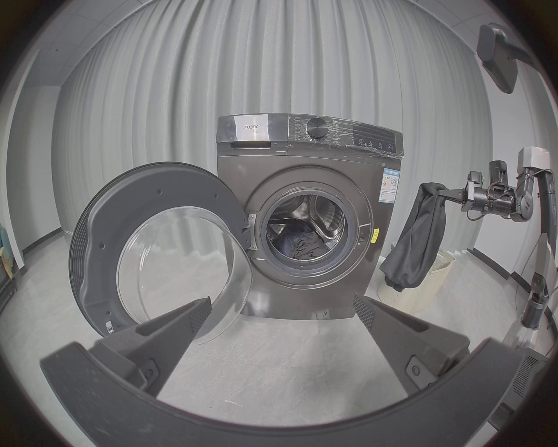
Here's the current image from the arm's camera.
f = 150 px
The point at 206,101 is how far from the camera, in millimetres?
roughly 762 millimetres
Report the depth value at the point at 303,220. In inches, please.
roughly 31 inches
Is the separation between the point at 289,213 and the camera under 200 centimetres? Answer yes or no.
yes
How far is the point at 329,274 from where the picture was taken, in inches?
roughly 22 inches
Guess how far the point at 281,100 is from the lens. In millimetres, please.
roughly 760 millimetres
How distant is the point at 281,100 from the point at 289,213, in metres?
roughly 0.70 metres
